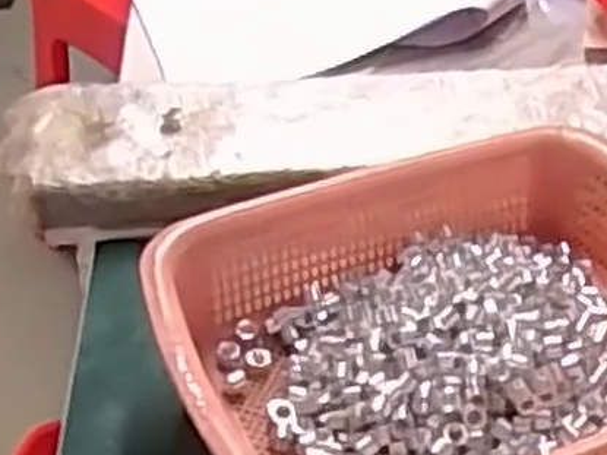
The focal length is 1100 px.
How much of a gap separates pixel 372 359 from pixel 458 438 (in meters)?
0.063

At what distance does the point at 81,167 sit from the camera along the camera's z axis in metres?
0.674

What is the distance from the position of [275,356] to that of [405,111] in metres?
0.220

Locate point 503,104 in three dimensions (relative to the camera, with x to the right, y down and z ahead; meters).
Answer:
(0.135, -0.083, 0.740)

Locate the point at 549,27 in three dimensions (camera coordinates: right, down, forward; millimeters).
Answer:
(198, -162, 880)

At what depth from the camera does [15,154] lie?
2.279 ft

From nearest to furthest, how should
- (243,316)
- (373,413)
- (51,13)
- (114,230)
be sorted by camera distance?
1. (373,413)
2. (243,316)
3. (114,230)
4. (51,13)

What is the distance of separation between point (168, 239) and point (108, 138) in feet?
0.465

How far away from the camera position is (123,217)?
0.678m

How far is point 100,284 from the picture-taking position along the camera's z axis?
0.663m

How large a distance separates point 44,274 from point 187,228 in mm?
1235

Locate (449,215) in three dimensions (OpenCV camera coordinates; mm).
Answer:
(87, -7, 652)

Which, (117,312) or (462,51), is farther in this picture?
(462,51)

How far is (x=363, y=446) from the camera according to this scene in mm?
542

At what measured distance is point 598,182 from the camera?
63.6 cm

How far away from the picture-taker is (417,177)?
0.625 meters

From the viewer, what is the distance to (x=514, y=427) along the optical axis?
1.795ft

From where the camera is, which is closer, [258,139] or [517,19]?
[258,139]

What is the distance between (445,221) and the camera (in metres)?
0.651

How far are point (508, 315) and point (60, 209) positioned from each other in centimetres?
27.5

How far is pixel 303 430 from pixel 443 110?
27.2 cm

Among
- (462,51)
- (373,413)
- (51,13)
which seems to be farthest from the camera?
(51,13)

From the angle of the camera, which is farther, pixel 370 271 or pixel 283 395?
pixel 370 271
